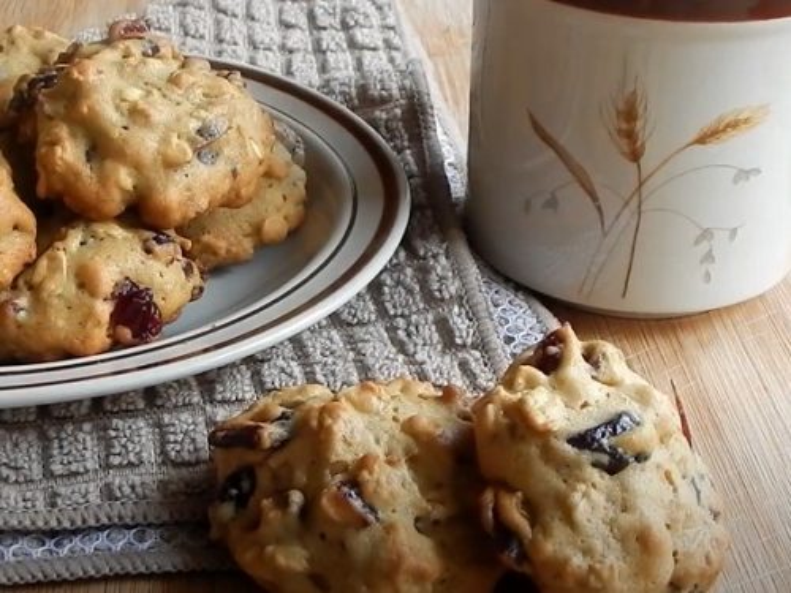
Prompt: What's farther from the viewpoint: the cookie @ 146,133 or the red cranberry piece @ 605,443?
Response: The cookie, it's more distant.

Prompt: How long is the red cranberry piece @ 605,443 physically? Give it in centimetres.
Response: Maybe 1.7 centimetres.

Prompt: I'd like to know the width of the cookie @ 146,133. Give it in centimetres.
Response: About 6.2 centimetres across.

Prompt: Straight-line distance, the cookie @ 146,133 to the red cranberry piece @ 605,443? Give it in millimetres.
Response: That's roughly 157 millimetres.

